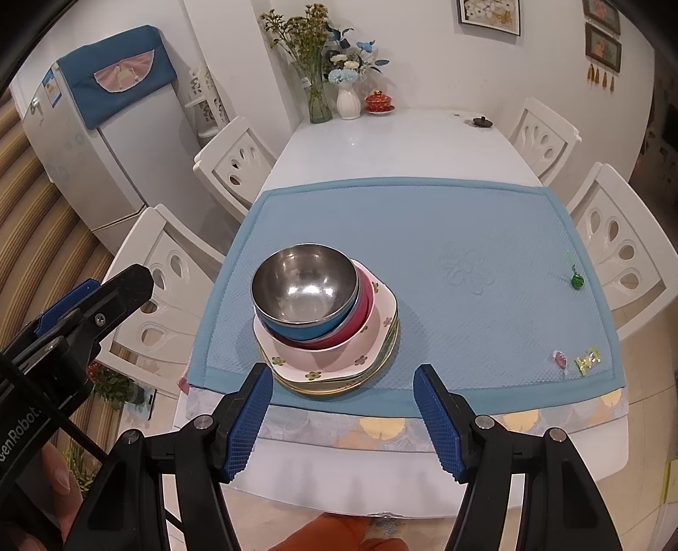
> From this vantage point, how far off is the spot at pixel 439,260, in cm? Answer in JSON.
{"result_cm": 42.7}
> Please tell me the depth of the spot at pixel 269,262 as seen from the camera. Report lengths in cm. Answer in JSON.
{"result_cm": 30.9}
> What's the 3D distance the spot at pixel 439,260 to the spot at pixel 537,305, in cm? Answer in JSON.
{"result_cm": 18.5}
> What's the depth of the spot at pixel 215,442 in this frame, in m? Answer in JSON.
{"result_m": 0.067}
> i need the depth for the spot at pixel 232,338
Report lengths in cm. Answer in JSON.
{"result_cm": 39.9}
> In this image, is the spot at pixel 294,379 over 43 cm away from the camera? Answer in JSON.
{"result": false}
